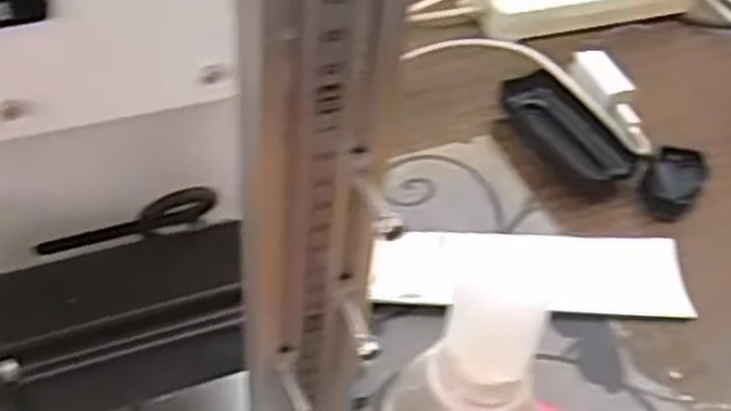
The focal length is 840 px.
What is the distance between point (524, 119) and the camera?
60.9 cm

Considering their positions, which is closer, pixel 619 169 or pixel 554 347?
pixel 554 347

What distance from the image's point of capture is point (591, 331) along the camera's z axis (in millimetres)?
510

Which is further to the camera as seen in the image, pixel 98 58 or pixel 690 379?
pixel 690 379

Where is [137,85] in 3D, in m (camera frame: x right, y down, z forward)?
(-0.082, -0.043, 0.298)

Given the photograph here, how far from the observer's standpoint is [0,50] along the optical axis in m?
0.269

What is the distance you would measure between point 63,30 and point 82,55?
1.2 cm

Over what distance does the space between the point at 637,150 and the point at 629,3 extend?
0.190 m

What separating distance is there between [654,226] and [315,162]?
0.416 meters

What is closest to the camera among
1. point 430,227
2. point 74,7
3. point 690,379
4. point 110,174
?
point 74,7

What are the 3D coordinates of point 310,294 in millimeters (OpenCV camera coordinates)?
(-18, 29, 274)

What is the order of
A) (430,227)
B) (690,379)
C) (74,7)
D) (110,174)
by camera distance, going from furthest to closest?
(430,227) → (690,379) → (110,174) → (74,7)

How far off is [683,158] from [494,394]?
310 millimetres

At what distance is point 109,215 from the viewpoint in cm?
41.0

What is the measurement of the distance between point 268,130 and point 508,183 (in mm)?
380

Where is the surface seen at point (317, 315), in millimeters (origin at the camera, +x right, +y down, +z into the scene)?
(-16, 37, 284)

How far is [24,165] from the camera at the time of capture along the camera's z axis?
0.374 m

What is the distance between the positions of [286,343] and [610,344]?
0.901ft

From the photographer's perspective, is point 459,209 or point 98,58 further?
point 459,209

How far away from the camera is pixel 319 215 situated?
9.68 inches

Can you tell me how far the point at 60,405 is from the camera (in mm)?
364

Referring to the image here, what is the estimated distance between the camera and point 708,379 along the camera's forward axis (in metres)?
0.493

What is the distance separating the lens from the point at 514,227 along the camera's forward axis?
1.841 feet
